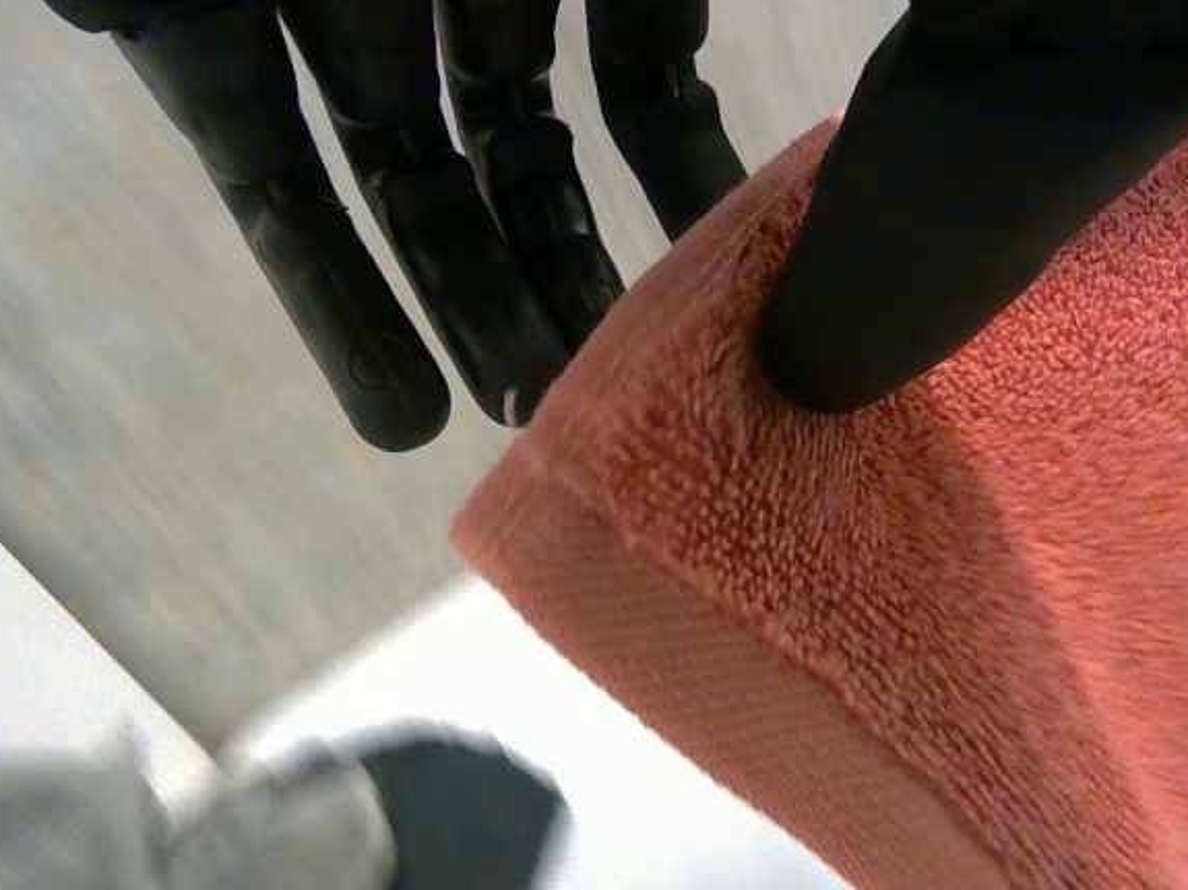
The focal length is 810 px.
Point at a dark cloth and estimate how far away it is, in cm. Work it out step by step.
Position in the image: (449, 831)
Opposite edges: (389, 825), (560, 825)
Span in the image = 560 − 389 = 171 px
Physical span ≈ 8.4 cm
Depth = focal length × physical span / span in the image = 810 × 8.4 / 171 = 39.8 cm
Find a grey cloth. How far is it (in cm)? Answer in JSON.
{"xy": [98, 851], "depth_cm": 33.8}
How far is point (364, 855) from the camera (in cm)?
35.1
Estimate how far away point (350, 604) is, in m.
0.719
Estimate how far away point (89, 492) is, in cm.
63.8
